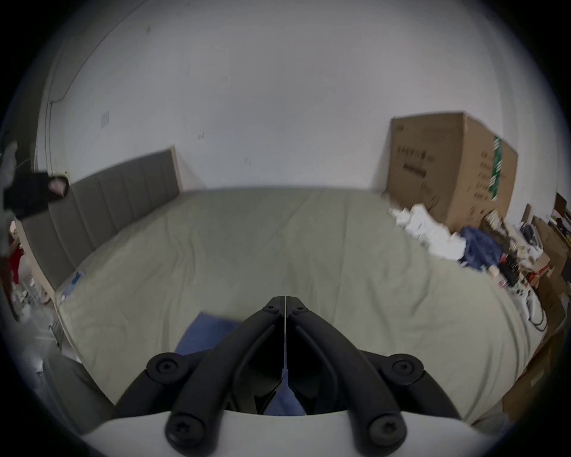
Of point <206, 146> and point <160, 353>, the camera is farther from point <206, 146>.
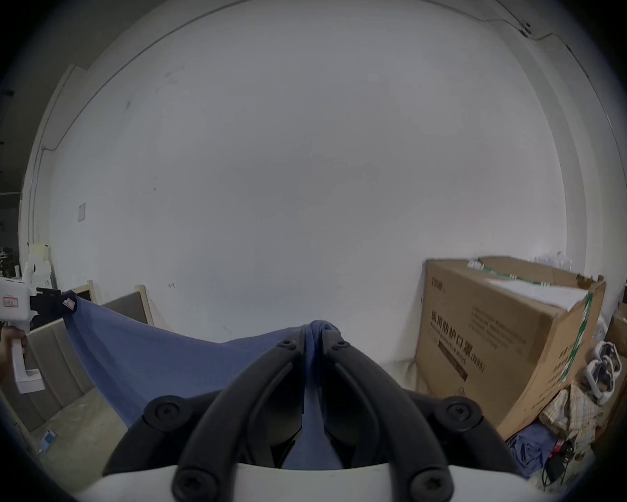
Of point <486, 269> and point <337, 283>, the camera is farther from point <337, 283>.
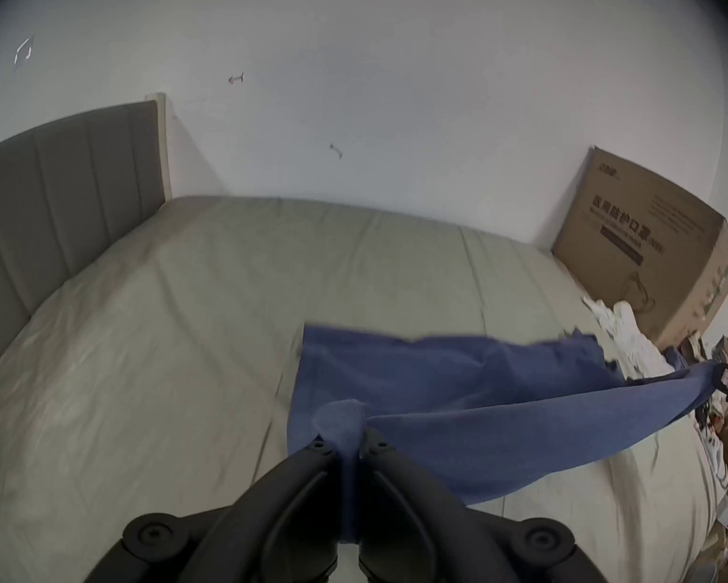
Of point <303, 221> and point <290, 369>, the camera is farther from point <303, 221>.
